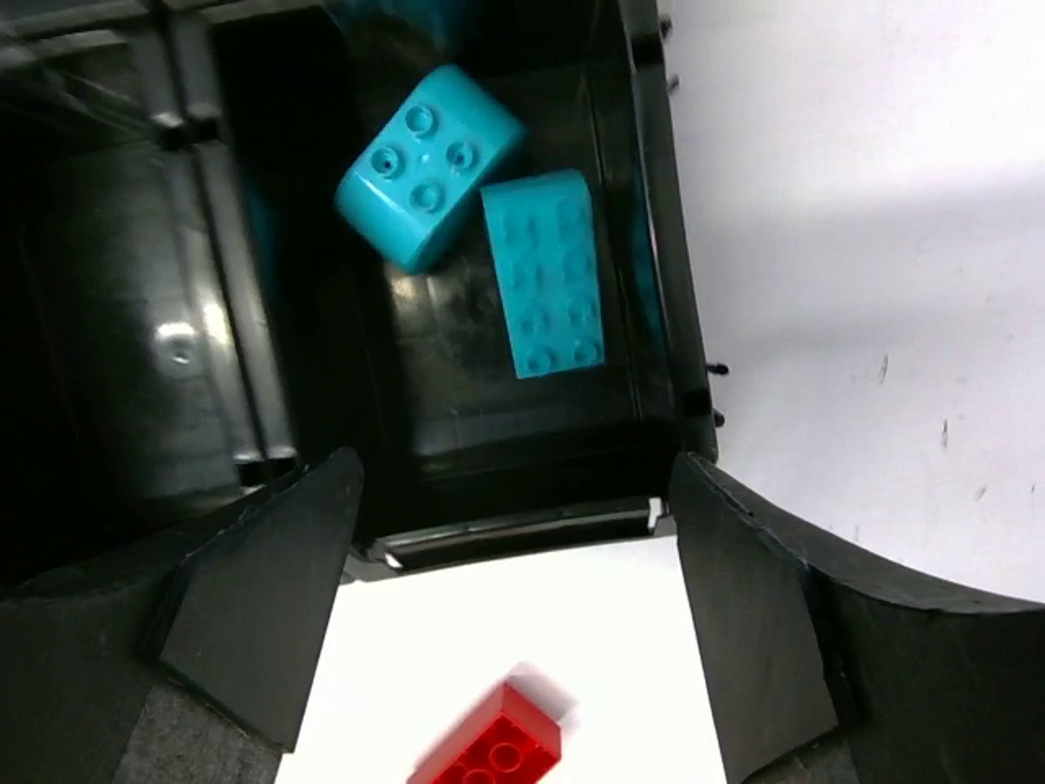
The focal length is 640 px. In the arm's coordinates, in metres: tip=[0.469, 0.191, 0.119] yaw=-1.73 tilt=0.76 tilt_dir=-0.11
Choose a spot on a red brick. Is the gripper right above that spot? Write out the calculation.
Red brick: at (492, 750)
Going straight down, the gripper lands at: (537, 407)
Offset right in the image ~ -0.017 m
Offset up in the image ~ -0.134 m
Image right, in the arm's axes = (cos(yaw), sin(yaw)) = (cos(-1.73), sin(-1.73)) = (-0.159, -0.987)
Image up, in the arm's axes = (-sin(yaw), cos(yaw)) = (0.987, -0.159)
Move = offset right * image right + offset up * image up = -0.017 * (-0.159, -0.987) + (-0.134) * (0.987, -0.159) = (-0.130, 0.038) m
Target = tip + move = (0.469, 0.191) + (-0.130, 0.038) = (0.339, 0.229) m
Length of the move = sqrt((-0.130)**2 + 0.038**2) = 0.135 m
Lined up (within 0.02 m)? 0.135 >= 0.02, so no
